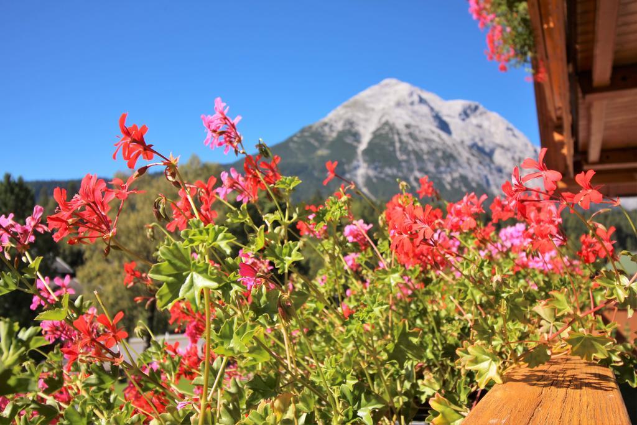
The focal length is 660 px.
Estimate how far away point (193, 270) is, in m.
0.539
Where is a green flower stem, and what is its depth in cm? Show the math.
Position in the image: (315, 359)
Edges: (292, 306), (339, 413)
Size in the image = √((339 - 292)² + (413 - 306)²) = 117 px
Real size ≈ 11.8 cm
Depth = focal length · real size / size in the image = 660 · 11.8 / 117 = 66.6 cm
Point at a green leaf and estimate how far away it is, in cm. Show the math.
Position in the image: (182, 275)
Edges: (150, 269), (223, 284)
Size in the image = √((223 - 150)² + (284 - 269)²) = 75 px
Real size ≈ 6.1 cm
Depth = focal length · real size / size in the image = 660 · 6.1 / 75 = 53.7 cm
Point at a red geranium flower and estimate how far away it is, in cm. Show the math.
Position in the image: (133, 143)
Edges: (123, 113), (134, 167)
Size in the image = √((134 - 123)² + (167 - 113)²) = 55 px
Real size ≈ 5.4 cm
Depth = focal length · real size / size in the image = 660 · 5.4 / 55 = 64.8 cm
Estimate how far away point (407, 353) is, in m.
0.812
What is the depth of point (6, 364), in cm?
50.1
